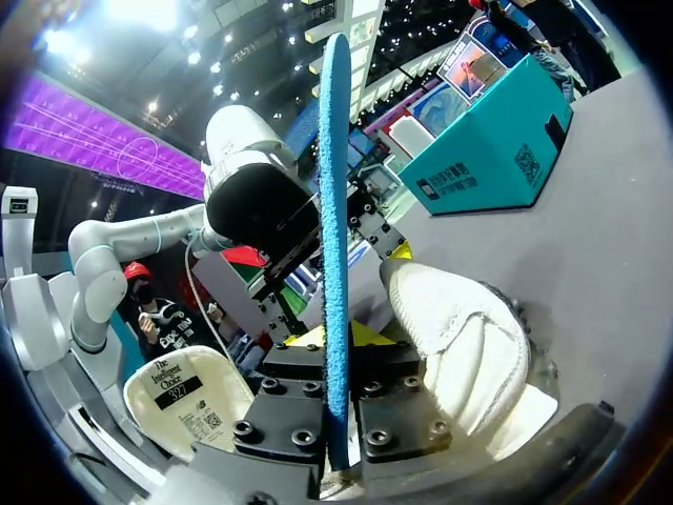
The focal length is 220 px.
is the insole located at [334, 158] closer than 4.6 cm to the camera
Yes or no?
no
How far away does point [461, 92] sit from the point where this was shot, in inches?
209.0
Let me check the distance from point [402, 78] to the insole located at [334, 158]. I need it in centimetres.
918.6
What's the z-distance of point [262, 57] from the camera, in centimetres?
431.1
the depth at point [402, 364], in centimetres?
7.2
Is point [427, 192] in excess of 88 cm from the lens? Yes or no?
no
